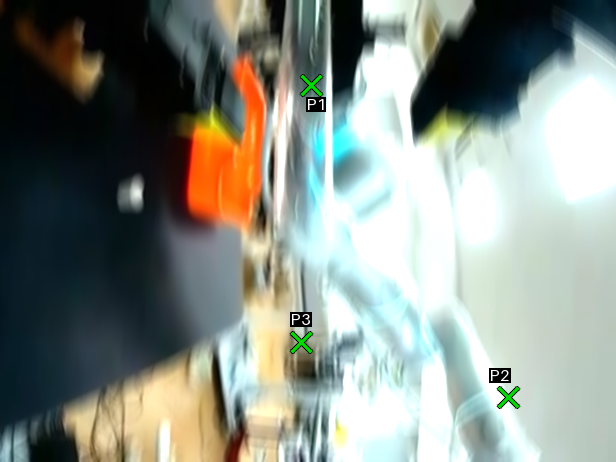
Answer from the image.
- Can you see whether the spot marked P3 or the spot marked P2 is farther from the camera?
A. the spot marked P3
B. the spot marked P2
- A
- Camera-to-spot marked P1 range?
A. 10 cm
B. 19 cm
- A
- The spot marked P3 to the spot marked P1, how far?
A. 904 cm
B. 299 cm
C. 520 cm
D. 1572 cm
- C
